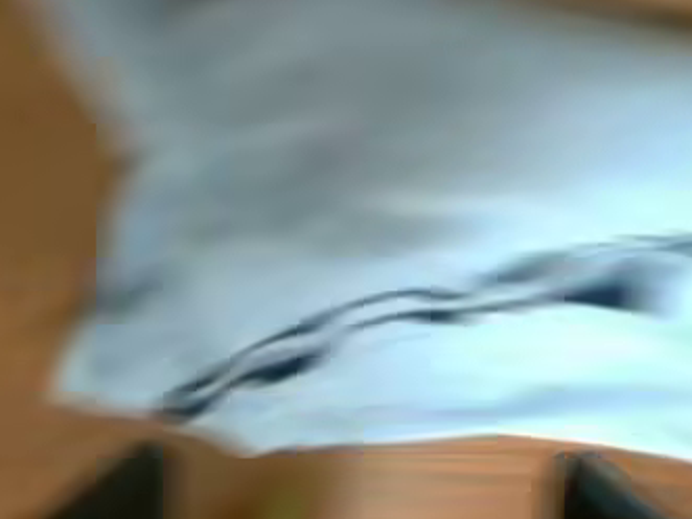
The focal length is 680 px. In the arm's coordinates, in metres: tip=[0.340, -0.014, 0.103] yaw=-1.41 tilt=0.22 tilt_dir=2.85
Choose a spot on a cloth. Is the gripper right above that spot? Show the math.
Cloth: pixel (398, 130)
Spot straight below the gripper: (405, 118)
Error right in the picture ≈ -0.002 m
Error up in the picture ≈ -0.004 m
Picture right, in the arm's axes = (cos(yaw), sin(yaw)) = (cos(-1.41), sin(-1.41)) = (0.160, -0.987)
Picture up, in the arm's axes = (-sin(yaw), cos(yaw)) = (0.987, 0.160)
Move = error right · picture right + error up · picture up = -0.002 · (0.160, -0.987) + (-0.004) · (0.987, 0.160) = (-0.004, 0.001) m
Target = tip + move = (0.340, -0.014) + (-0.004, 0.001) = (0.336, -0.013) m
Distance to move = √((-0.004)² + 0.001²) = 0.004 m
Lined up (within 0.02 m)? 0.004 < 0.02, so yes
